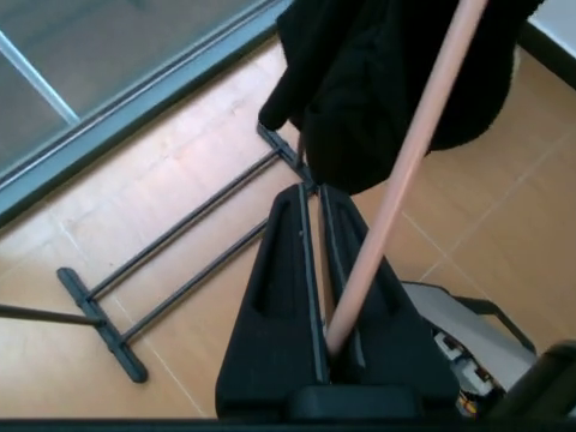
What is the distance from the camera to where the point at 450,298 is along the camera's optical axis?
0.89 meters

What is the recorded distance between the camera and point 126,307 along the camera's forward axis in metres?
1.10

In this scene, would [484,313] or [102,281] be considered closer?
[484,313]

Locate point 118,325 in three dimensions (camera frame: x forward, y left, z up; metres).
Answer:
(1.081, 0.471, -0.305)

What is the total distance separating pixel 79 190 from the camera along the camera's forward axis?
1.20 meters

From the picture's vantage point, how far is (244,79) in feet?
4.36

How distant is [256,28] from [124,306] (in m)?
0.98

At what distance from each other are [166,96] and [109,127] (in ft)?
0.65

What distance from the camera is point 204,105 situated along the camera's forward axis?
1295 millimetres

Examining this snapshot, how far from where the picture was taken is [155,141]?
1.25 m

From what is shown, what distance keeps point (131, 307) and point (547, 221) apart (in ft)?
4.12

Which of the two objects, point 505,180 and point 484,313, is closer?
point 484,313

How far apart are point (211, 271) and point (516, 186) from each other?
3.173 ft

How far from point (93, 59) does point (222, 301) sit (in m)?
0.75

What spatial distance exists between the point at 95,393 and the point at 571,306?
52.80 inches

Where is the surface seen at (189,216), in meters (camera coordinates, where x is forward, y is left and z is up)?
(1.168, 0.293, 0.000)

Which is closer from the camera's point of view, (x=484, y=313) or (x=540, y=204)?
(x=484, y=313)

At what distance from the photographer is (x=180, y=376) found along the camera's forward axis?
3.437 ft

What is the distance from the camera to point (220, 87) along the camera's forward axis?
1.32 m

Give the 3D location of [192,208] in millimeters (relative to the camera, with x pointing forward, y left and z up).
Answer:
(1187, 287, 25)

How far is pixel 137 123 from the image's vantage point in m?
1.22
